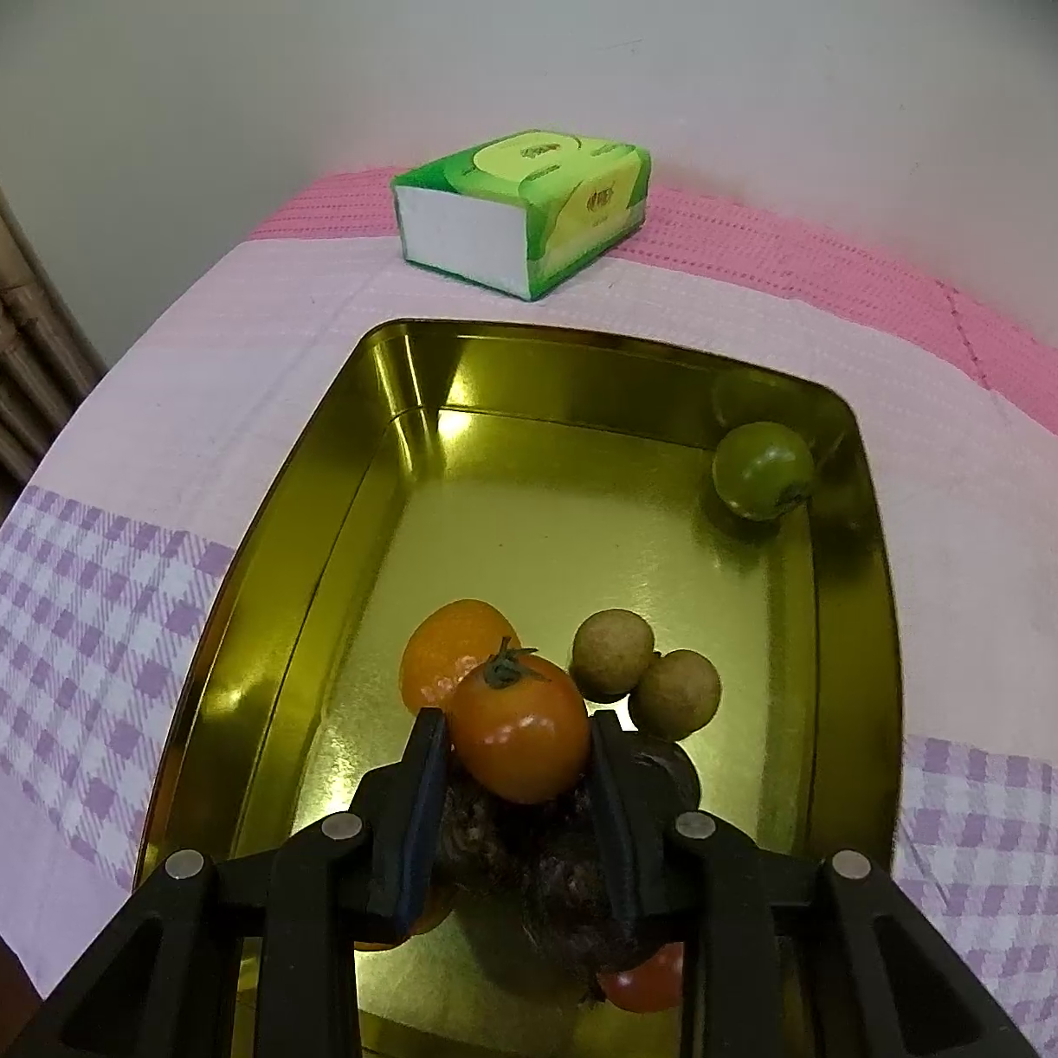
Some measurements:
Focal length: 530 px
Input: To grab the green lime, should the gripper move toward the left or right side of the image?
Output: right
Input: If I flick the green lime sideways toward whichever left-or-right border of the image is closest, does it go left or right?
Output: right
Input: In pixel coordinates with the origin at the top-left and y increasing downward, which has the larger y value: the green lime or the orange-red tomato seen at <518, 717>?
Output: the orange-red tomato
